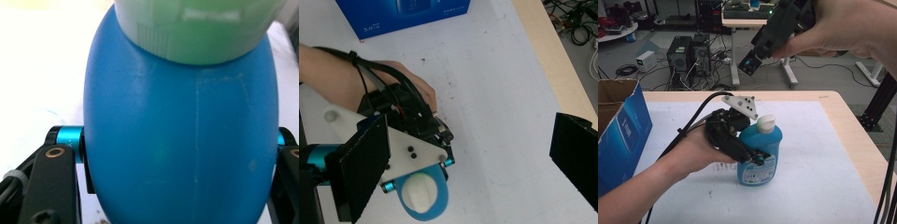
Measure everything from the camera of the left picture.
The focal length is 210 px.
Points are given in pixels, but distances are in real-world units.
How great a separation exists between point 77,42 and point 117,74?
0.28 metres

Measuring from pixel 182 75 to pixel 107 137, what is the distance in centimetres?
3.1

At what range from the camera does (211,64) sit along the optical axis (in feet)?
0.20

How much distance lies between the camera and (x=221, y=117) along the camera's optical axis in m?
0.06

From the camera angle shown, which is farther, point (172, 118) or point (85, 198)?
point (85, 198)

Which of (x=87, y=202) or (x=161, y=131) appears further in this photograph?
(x=87, y=202)

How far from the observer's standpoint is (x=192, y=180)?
61 mm

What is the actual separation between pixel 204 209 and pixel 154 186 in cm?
1.7

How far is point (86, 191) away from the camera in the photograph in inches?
7.89

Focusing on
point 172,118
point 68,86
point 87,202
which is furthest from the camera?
point 68,86

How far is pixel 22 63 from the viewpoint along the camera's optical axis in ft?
0.94

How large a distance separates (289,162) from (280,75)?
10.18 inches

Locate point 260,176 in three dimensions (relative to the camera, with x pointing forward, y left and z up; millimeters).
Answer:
(65, -35, -21)

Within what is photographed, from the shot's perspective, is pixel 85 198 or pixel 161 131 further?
pixel 85 198

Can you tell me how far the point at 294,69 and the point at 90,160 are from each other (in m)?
0.32

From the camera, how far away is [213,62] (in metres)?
0.06

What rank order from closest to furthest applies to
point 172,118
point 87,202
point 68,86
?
point 172,118
point 87,202
point 68,86

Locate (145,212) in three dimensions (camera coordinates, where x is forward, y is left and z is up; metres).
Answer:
(0.064, 0.001, -0.031)

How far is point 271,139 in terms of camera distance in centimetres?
6.8

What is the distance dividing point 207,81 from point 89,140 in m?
0.04

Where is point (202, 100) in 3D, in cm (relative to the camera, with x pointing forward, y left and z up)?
(6.0, -1.5, 0.3)

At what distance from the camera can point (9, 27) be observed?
0.33 meters

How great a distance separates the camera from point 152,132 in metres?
0.06
